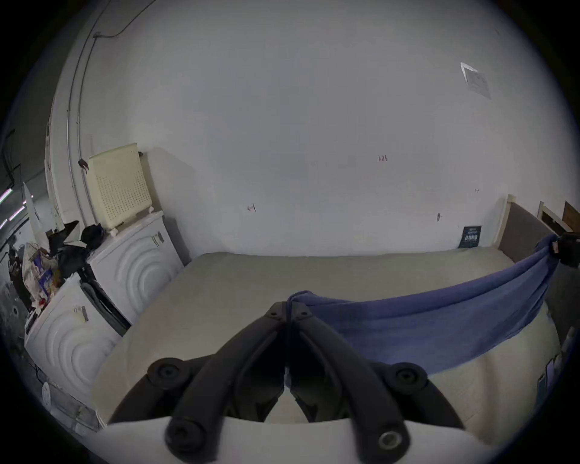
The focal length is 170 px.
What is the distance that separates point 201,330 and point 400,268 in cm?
85.4

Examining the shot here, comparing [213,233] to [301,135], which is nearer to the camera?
[301,135]

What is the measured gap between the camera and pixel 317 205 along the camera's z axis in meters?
0.767

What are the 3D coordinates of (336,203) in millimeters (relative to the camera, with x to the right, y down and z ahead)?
(208, -130, 743)

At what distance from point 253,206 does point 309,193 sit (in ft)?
0.955

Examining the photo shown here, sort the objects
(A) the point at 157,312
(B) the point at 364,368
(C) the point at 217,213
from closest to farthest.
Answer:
(B) the point at 364,368 → (A) the point at 157,312 → (C) the point at 217,213

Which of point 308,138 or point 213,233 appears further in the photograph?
point 213,233

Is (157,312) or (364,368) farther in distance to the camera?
(157,312)

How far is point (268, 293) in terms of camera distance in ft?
2.168

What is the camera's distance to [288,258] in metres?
0.868

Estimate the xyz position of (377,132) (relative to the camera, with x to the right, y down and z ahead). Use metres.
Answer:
(0.356, -0.409, 0.565)

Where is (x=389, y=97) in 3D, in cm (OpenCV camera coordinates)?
(40.5, -55.2, 47.6)

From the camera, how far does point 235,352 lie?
58 mm

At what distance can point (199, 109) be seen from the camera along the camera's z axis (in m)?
0.646

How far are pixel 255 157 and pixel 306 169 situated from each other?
0.239 metres

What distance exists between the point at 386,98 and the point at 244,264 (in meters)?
1.030

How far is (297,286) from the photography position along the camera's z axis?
2.224 feet

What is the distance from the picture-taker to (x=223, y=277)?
783 mm

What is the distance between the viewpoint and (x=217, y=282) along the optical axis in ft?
2.457

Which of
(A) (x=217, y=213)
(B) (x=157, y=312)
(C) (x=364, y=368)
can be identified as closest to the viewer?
(C) (x=364, y=368)

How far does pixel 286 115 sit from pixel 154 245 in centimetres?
98.1

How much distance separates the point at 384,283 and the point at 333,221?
35.7 cm

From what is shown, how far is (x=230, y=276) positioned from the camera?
785 mm
